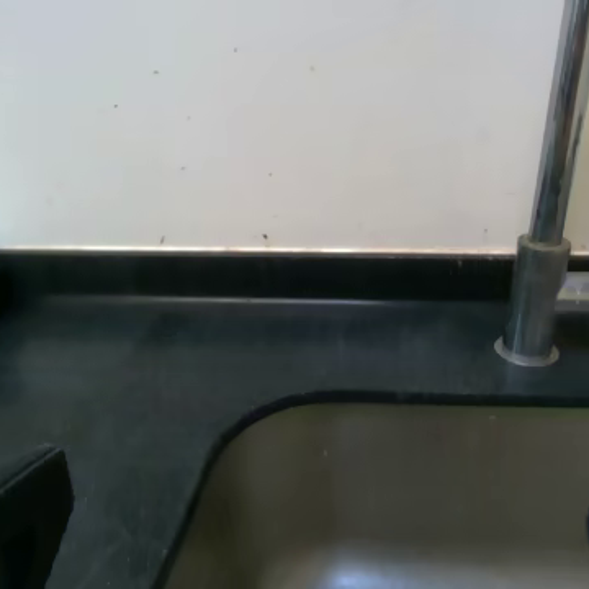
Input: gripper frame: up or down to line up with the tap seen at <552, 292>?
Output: down
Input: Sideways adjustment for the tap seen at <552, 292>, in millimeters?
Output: 154 millimeters to the right
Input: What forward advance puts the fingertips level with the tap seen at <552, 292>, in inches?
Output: 10.7 inches
